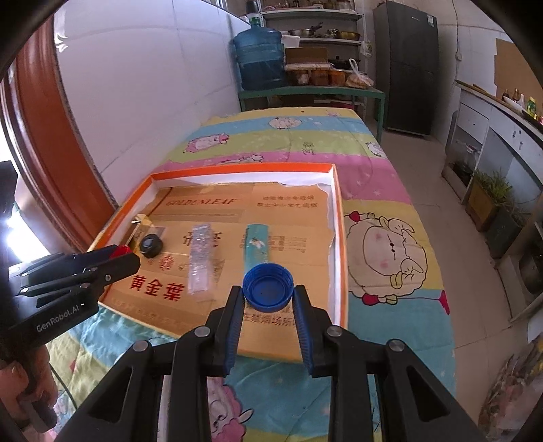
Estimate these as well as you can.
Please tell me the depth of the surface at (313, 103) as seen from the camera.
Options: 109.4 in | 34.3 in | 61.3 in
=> 61.3 in
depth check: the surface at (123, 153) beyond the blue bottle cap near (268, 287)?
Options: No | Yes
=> Yes
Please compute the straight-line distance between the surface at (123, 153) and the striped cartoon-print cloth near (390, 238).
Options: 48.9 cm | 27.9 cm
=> 48.9 cm
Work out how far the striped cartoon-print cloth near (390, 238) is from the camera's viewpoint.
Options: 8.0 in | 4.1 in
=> 8.0 in
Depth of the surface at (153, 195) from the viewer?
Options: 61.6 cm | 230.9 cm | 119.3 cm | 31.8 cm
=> 31.8 cm
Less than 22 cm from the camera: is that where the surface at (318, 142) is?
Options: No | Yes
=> No
